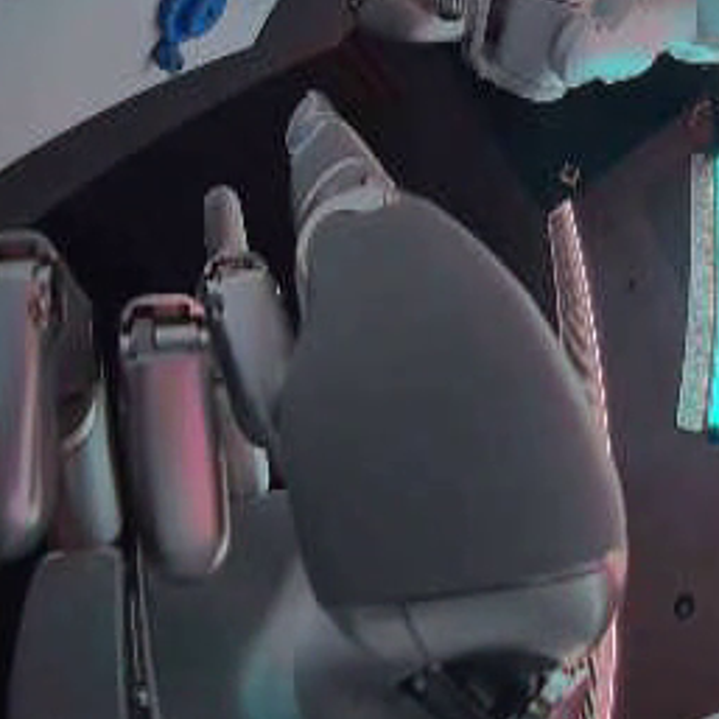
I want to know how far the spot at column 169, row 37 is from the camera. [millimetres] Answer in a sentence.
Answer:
From the viewpoint of this photo, the spot at column 169, row 37 is 190 millimetres away.
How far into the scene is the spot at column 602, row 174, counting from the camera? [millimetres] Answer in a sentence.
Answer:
The distance between the lens and the spot at column 602, row 174 is 2609 millimetres.
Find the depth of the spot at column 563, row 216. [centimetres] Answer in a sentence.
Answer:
Along the camera's viewing axis, the spot at column 563, row 216 is 277.2 centimetres out.
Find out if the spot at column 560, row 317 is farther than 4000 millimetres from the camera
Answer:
no
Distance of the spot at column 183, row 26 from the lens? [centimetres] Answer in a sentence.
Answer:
The z-distance from the camera to the spot at column 183, row 26 is 19.3 centimetres.
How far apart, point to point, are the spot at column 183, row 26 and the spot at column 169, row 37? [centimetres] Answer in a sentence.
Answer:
The 3D distance between the spot at column 183, row 26 and the spot at column 169, row 37 comes to 1.2 centimetres.
